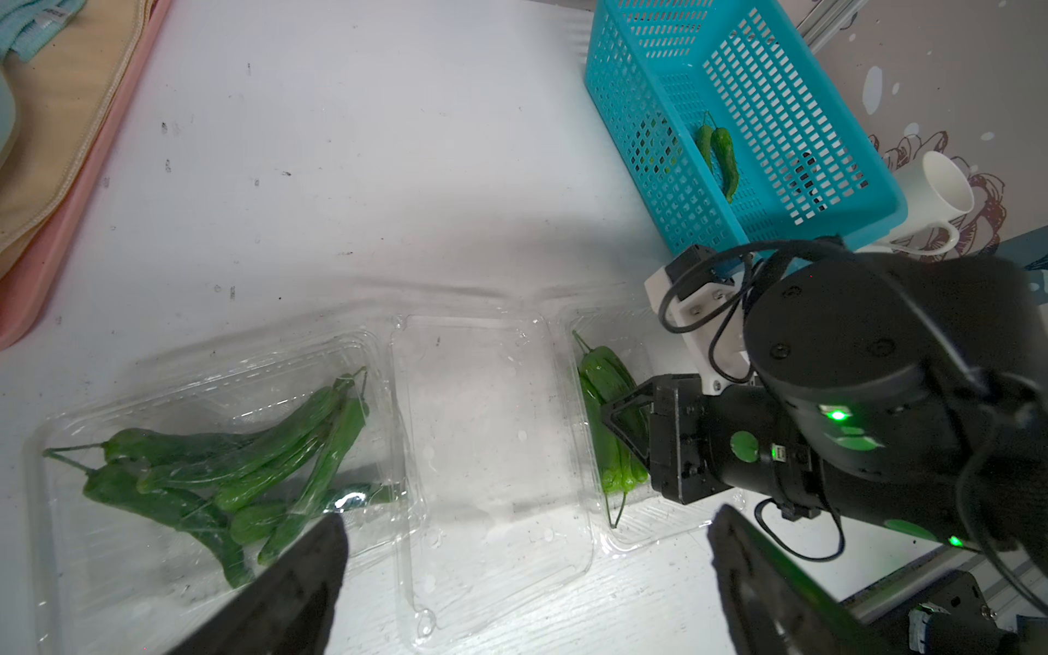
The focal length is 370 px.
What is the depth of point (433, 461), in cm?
28.5
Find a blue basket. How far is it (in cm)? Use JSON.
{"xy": [641, 169], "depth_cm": 40.5}
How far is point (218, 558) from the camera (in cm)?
22.6
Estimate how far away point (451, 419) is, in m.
0.30
